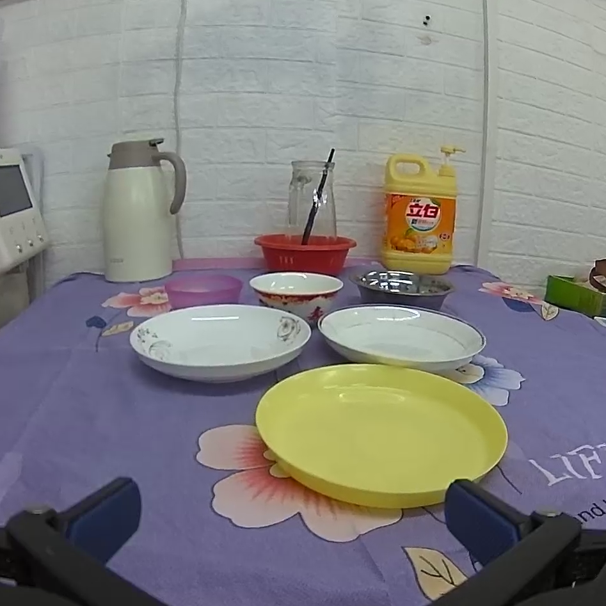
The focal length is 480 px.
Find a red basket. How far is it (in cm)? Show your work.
Position in the image: (322, 255)
Opposite edges: (263, 252), (346, 256)
Size in the image = √((346 - 263)² + (256 - 252)²) = 83 px
True size ≈ 14.7 cm
Depth = focal length · true size / size in the image = 480 · 14.7 / 83 = 85.0 cm
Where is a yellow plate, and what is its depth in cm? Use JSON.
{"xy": [365, 434], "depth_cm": 35.2}
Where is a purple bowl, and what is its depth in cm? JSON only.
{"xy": [180, 295], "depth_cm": 56.7}
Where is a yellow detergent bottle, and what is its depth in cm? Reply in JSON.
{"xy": [418, 199], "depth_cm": 86.8}
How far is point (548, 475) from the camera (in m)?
0.298
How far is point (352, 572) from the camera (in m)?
0.226
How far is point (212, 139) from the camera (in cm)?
86.8
